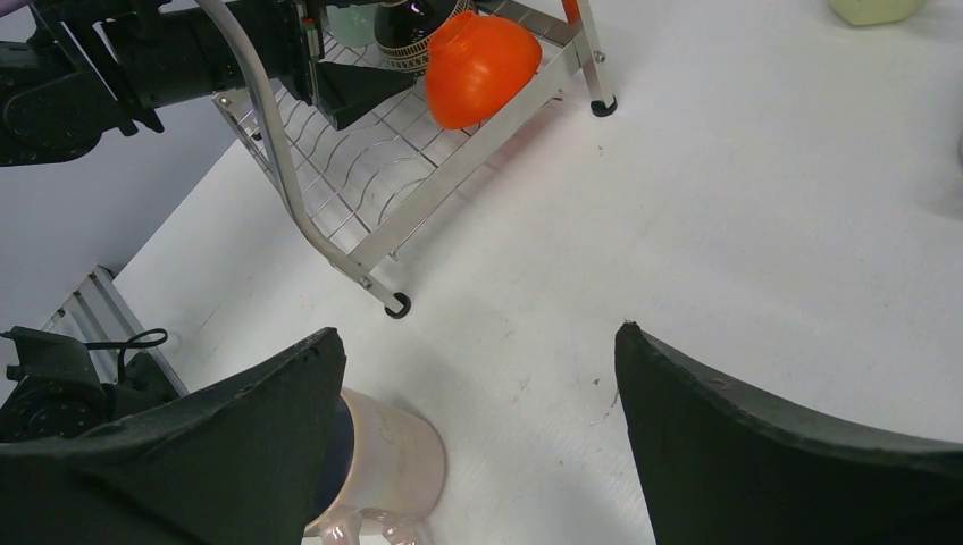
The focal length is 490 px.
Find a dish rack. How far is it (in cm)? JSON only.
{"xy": [379, 170], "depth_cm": 45.7}
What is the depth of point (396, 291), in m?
0.444
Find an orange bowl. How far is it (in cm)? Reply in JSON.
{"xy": [483, 48], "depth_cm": 38.1}
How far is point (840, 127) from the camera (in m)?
0.353
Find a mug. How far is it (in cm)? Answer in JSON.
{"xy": [383, 479], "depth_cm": 27.6}
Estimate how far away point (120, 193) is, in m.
0.644
